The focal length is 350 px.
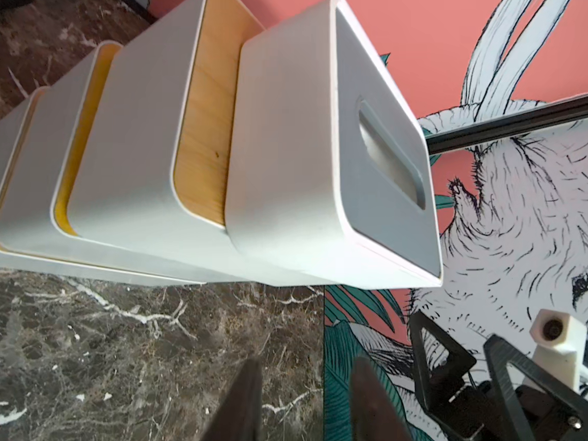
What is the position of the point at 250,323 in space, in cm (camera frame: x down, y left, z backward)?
(15.3, 7.1, -59.5)

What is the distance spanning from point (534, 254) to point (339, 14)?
2.222 ft

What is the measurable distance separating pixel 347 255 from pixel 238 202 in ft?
0.180

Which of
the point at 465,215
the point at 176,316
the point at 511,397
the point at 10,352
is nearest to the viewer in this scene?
the point at 511,397

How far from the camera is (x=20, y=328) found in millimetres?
339

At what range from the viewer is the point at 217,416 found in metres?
0.078

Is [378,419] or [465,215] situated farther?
[465,215]

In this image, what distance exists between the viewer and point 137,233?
7.23 inches

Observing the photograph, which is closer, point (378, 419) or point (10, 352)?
point (378, 419)

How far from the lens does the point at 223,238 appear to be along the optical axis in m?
0.181

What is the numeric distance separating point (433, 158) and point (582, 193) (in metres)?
0.290

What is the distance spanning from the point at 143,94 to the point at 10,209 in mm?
132

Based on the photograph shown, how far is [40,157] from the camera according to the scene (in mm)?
228

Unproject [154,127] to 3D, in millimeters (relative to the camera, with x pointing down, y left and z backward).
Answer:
(-43, 66, -164)

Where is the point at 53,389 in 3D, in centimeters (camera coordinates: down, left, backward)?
(14.8, 22.8, -35.7)

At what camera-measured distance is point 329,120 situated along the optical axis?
0.459ft

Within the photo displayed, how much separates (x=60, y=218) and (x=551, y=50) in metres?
0.730

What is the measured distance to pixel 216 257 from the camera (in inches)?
8.72

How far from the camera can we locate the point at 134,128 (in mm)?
176

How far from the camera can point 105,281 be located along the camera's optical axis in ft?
1.330

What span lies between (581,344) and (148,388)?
438mm

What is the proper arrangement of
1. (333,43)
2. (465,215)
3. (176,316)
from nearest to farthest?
(333,43) < (176,316) < (465,215)

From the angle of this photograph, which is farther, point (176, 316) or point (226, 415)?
point (176, 316)
